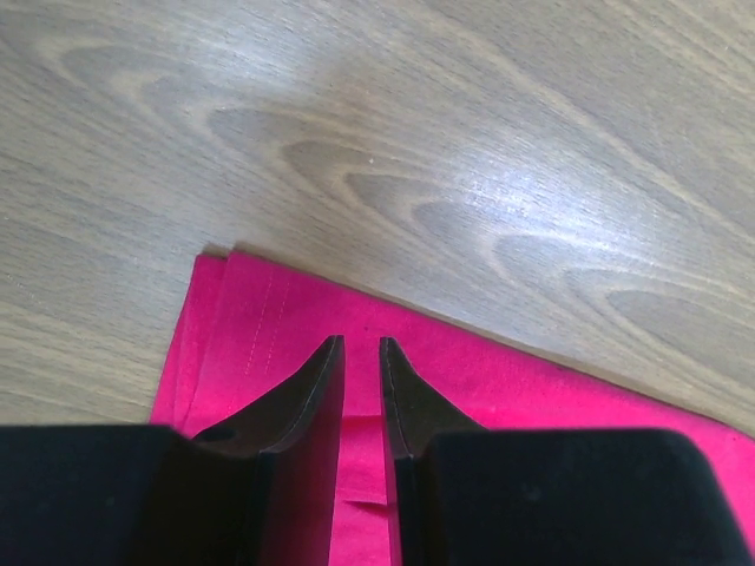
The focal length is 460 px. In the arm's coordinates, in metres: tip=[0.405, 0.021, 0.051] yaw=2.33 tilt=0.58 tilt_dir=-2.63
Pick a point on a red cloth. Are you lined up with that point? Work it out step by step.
Red cloth: pixel (255, 315)
Going straight down, the gripper lands at: (351, 313)
Gap right in the image ≈ -0.036 m
Gap up in the image ≈ 0.003 m
Image right, in the arm's axes = (cos(yaw), sin(yaw)) = (cos(2.33), sin(2.33)) = (-0.688, 0.725)
Image up, in the arm's axes = (-sin(yaw), cos(yaw)) = (-0.725, -0.688)
Move = gap right × image right + gap up × image up = -0.036 × (-0.688, 0.725) + 0.003 × (-0.725, -0.688) = (0.023, -0.028) m
Goal = tip + move = (0.405, 0.021) + (0.023, -0.028) = (0.428, -0.007) m
Distance to move = √(0.023² + (-0.028)²) = 0.036 m
Lined up (within 0.02 m)? 0.036 ≥ 0.02, so no
